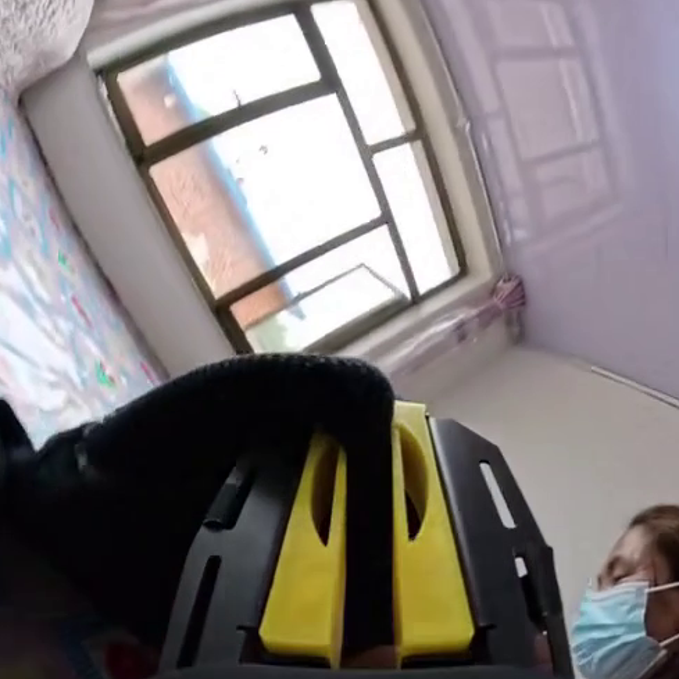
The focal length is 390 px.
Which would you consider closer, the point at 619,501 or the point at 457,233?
the point at 619,501

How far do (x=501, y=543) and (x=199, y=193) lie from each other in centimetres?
237.6

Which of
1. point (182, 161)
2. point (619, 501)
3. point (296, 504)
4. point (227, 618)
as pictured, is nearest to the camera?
point (227, 618)

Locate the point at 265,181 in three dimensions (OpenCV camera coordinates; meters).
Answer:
(-0.441, -0.946, 2.247)

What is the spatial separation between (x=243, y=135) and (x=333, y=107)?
595mm

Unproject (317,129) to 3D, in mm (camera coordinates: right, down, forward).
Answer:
(-154, -1302, 2279)

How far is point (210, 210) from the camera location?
7.097ft

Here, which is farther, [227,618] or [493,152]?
[493,152]

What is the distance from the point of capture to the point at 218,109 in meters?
2.028

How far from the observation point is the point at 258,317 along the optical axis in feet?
7.961

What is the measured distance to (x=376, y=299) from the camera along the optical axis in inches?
107.62

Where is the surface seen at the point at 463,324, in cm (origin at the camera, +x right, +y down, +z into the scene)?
(84.8, -12.1, 262.2)

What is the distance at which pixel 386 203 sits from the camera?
2.555m

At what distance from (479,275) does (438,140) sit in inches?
40.42

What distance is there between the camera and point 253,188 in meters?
2.228

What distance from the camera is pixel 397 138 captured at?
2.484 m

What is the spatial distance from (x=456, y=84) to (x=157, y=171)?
189.6 centimetres

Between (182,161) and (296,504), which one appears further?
(182,161)

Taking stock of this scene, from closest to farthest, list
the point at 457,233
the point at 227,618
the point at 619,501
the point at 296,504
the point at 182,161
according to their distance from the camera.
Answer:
the point at 227,618 < the point at 296,504 < the point at 619,501 < the point at 182,161 < the point at 457,233

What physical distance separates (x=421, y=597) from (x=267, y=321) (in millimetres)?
2442

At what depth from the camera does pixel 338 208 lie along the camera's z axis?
8.069 ft

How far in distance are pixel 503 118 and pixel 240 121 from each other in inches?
60.24

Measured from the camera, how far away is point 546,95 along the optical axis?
173.2 centimetres
